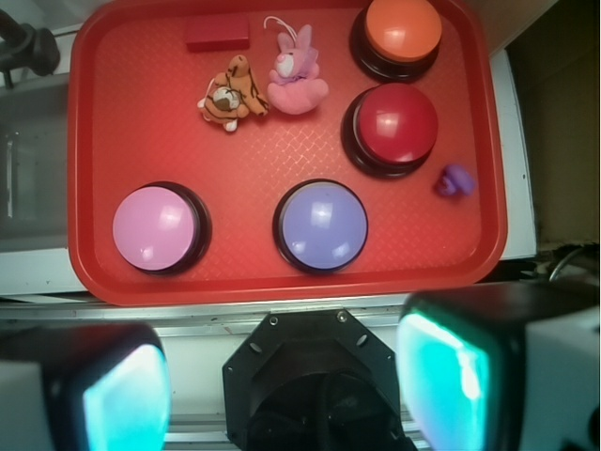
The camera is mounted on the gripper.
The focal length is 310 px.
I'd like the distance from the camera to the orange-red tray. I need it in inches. Roughly 11.6 in from the viewpoint.
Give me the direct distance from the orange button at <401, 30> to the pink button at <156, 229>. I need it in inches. Looks like 10.9 in.
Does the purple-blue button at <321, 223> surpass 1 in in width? yes
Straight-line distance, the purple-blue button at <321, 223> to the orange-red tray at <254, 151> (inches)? They're about 3.9 in apart.
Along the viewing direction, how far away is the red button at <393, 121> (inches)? Approximately 10.3 in.
